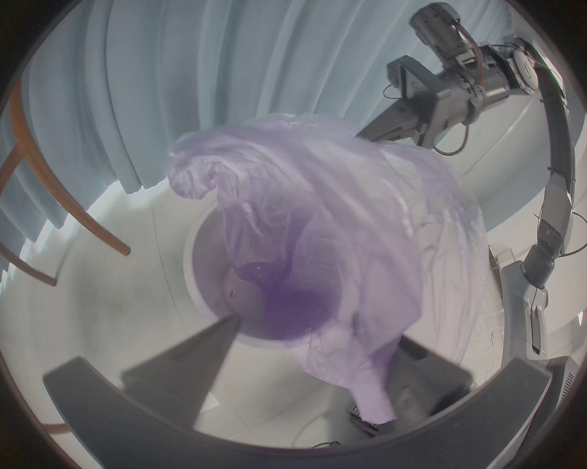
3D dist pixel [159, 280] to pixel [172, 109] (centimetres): 45.7
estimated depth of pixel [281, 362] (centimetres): 32.3
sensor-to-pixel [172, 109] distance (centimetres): 28.7
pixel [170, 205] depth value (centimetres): 42.5
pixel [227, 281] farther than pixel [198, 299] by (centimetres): 21.6
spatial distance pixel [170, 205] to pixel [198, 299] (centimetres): 43.7
